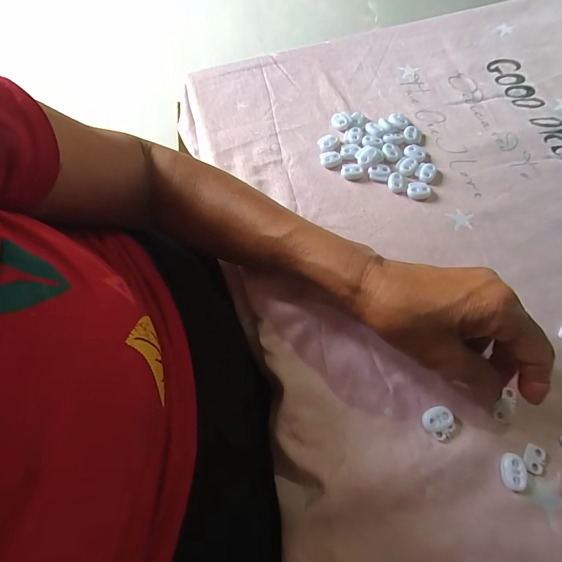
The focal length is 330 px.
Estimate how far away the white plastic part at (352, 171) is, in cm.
32.8
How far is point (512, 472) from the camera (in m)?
0.22
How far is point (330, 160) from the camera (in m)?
0.33
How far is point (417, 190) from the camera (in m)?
0.32
